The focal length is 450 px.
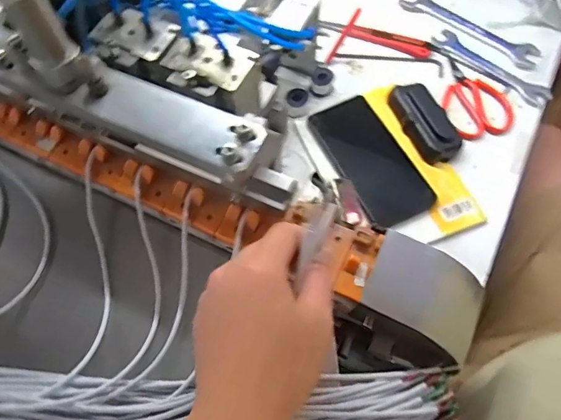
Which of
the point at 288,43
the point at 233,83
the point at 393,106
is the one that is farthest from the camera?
the point at 393,106

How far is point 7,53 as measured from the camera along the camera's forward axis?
1.101 feet

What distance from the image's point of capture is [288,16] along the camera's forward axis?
69.0 cm

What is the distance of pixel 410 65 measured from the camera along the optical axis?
1.970 ft

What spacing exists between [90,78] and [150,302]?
6.92 inches

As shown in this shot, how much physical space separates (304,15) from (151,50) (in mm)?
379

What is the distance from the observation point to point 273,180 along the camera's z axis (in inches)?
13.32

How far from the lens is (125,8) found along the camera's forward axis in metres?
0.388

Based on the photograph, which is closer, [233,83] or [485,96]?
[233,83]

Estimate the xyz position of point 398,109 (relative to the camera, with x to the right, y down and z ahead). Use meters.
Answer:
(0.138, -0.118, 0.548)

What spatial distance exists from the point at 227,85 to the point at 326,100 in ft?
0.823

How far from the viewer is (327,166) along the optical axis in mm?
536

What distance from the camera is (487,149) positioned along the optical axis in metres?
0.548

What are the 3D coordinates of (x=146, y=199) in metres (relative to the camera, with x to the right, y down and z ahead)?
(-0.115, -0.009, 0.378)

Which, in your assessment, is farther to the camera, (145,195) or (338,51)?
(338,51)

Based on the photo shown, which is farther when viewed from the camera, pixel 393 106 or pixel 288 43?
pixel 393 106

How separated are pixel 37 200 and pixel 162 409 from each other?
21.7cm

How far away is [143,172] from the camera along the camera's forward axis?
379 millimetres

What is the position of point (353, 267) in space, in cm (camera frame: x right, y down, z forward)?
(5.4, 4.3, 34.7)

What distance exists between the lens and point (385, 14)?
642 millimetres

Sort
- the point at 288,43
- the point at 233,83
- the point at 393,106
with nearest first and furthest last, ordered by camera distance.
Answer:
the point at 233,83, the point at 288,43, the point at 393,106

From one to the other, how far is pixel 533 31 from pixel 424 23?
14.0 cm

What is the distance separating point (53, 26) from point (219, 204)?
6.98 inches
